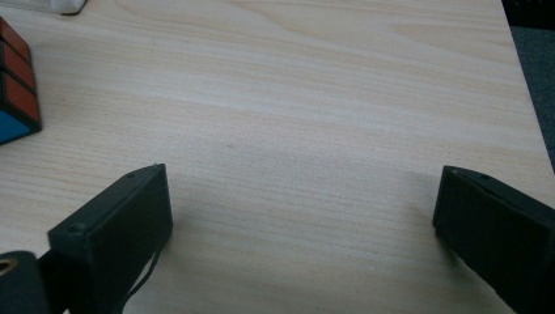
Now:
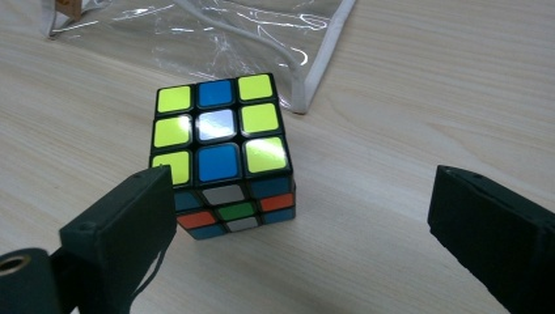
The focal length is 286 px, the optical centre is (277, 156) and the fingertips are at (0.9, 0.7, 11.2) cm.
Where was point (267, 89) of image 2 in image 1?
out of view
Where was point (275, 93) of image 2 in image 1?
out of view
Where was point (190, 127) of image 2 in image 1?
out of view
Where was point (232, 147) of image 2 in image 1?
out of view
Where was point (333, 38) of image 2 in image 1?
out of view
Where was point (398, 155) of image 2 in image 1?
[190, 39]
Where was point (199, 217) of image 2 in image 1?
out of view
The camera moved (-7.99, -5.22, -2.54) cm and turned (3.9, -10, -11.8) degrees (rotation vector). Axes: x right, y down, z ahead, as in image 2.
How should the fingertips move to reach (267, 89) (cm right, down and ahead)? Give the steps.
Same point in image 1: out of view, so can't triangulate
Depth ≈ 13.0 cm
Right of the camera = (x − centre x) × depth ÷ focal length = (267 − 277) × 13.0 ÷ 286 = -0.5 cm
Down from the camera = (y − centre y) × depth ÷ focal length = (89 − 156) × 13.0 ÷ 286 = -3.0 cm
From the fingertips = (right, down, depth) − fingertips = (-0.5, -3.0, 13.0) − (0.9, 0.7, 11.2) = (-1.4, -3.7, 1.8) cm
Between the fingers? no
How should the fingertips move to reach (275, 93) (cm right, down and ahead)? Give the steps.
Same point in image 1: out of view, so can't triangulate
Depth ≈ 12.9 cm
Right of the camera = (x − centre x) × depth ÷ focal length = (275 − 277) × 12.9 ÷ 286 = -0.1 cm
Down from the camera = (y − centre y) × depth ÷ focal length = (93 − 156) × 12.9 ÷ 286 = -2.8 cm
From the fingertips = (right, down, depth) − fingertips = (-0.1, -2.8, 12.9) − (0.9, 0.7, 11.2) = (-1.0, -3.5, 1.7) cm
Between the fingers? no
